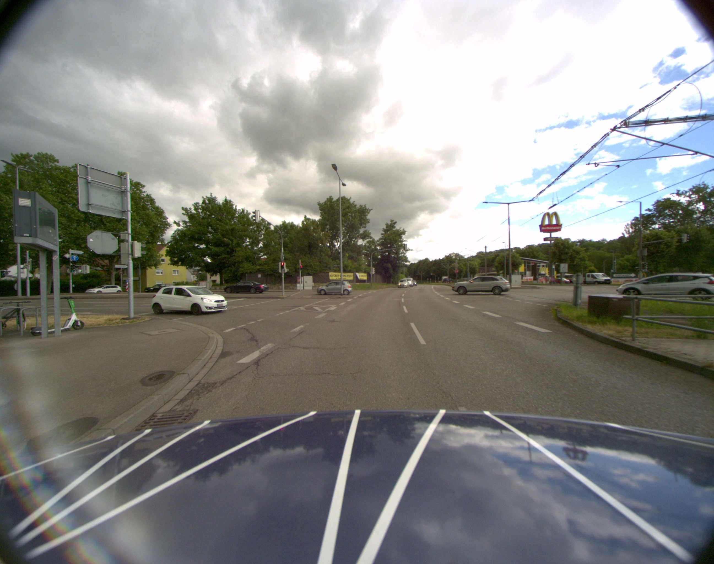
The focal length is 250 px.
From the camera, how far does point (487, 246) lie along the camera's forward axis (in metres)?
45.7

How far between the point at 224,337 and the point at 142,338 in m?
2.40

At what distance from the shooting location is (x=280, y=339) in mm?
7523

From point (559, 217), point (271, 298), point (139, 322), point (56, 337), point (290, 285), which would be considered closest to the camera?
point (56, 337)

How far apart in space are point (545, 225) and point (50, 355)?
66645 mm

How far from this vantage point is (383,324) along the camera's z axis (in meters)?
9.82

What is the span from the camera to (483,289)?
22464 mm

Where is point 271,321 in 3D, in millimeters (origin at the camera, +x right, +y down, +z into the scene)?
(-3825, 1603, 10991)

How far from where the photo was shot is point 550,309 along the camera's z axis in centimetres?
1198

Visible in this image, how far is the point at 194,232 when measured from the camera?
36.6m

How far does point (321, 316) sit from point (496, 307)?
9568 mm

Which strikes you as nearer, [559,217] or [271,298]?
[271,298]

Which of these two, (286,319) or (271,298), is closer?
(286,319)

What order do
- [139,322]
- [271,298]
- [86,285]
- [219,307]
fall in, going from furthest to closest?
[86,285] → [271,298] → [219,307] → [139,322]

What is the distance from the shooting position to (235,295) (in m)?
23.9

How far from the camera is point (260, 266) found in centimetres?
3530

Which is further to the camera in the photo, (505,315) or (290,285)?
(290,285)

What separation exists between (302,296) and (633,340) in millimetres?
21992

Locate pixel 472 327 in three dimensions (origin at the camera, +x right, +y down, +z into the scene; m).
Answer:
(3.89, 1.44, 8.57)

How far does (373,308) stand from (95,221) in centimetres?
5025

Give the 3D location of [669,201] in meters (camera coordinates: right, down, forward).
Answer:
(56.23, -15.07, 45.27)

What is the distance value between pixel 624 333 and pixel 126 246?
17116 mm

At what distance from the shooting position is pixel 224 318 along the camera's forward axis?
1225 centimetres
